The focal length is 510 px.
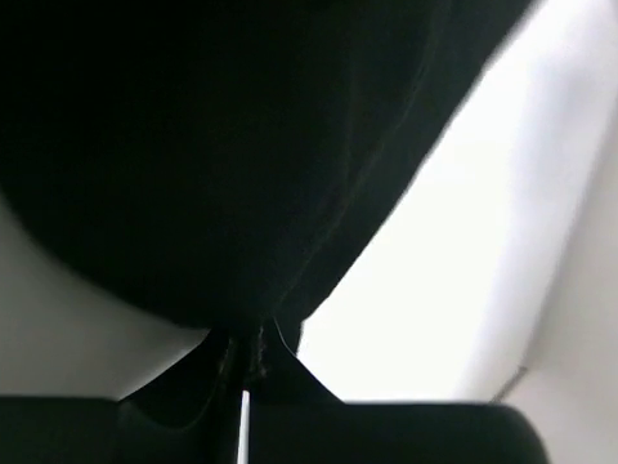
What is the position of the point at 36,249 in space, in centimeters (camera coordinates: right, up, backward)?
(-5.5, -0.3, -9.7)

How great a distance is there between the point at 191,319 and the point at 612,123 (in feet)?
1.583

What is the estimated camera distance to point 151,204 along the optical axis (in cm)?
11.6

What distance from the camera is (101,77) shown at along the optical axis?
3.89 inches

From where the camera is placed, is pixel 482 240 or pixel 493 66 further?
pixel 482 240

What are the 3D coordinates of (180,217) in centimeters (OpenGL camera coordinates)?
(-3.2, 0.4, -12.4)

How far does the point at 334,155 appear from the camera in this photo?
0.159 m

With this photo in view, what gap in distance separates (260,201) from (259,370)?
6.1cm

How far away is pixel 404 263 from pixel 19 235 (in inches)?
7.10

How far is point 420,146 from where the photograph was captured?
0.213 m

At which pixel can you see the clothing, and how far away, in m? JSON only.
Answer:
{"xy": [193, 130], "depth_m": 0.119}

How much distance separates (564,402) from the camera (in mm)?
607

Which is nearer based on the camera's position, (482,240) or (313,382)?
(313,382)

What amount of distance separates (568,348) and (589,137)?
273mm

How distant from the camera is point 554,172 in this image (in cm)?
39.4

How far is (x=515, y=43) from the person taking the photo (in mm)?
258

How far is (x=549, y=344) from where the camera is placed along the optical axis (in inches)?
23.93
